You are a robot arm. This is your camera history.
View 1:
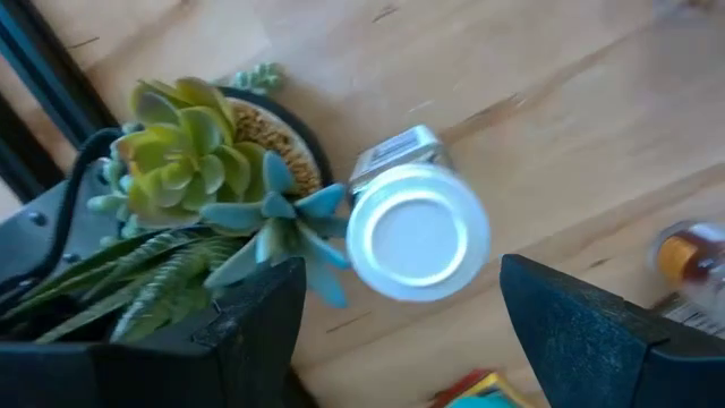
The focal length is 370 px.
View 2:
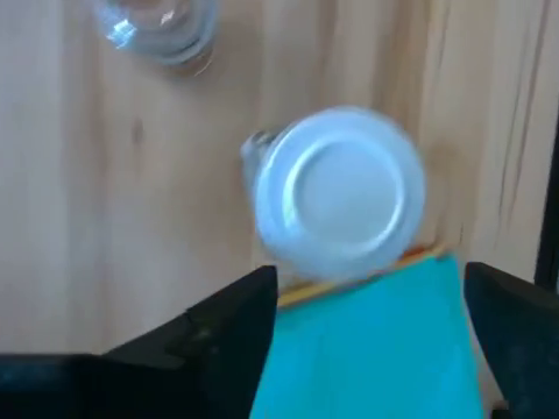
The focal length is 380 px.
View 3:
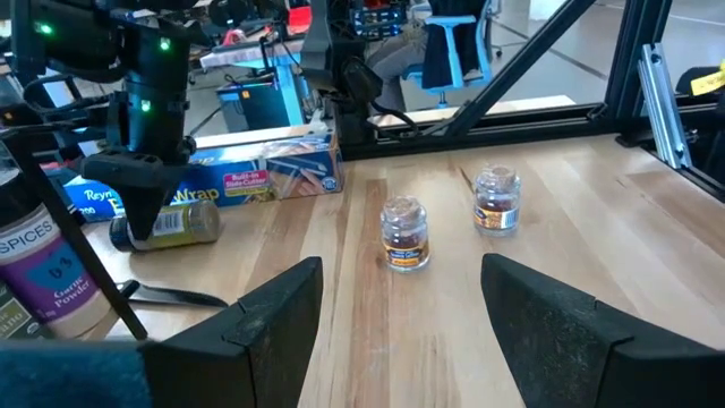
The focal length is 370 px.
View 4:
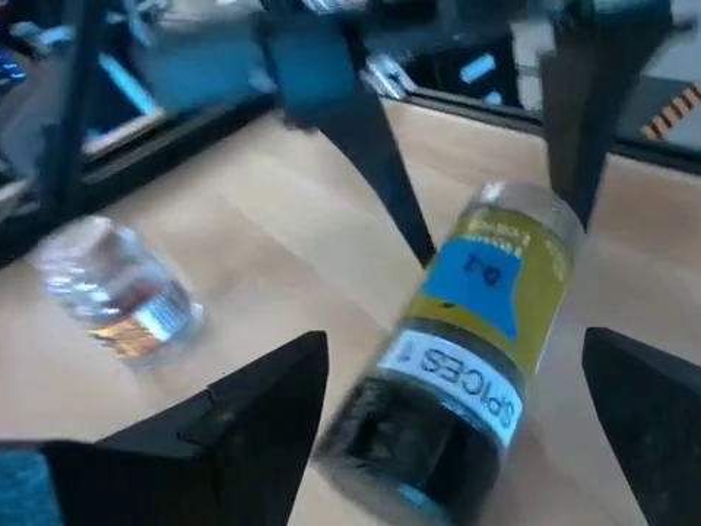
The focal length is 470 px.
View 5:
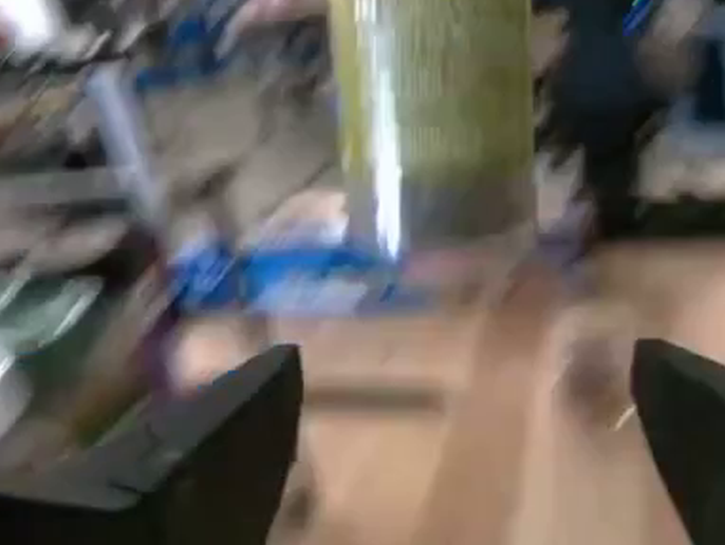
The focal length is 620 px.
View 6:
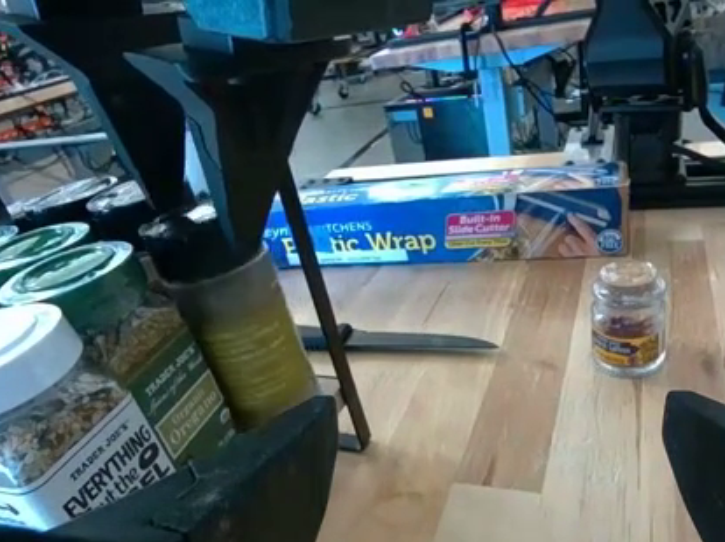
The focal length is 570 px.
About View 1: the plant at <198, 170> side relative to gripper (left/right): left
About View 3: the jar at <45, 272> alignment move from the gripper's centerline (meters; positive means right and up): [-0.205, -0.058]
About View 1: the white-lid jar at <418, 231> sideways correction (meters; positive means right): +0.007
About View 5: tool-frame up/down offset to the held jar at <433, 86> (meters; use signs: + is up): +0.047
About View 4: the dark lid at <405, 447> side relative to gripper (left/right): left
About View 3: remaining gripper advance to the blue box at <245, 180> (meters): 0.336
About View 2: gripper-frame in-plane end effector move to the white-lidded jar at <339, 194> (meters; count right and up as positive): [-0.008, +0.027]
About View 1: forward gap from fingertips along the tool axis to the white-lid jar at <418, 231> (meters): 0.009
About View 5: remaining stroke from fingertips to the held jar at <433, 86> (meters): 0.022
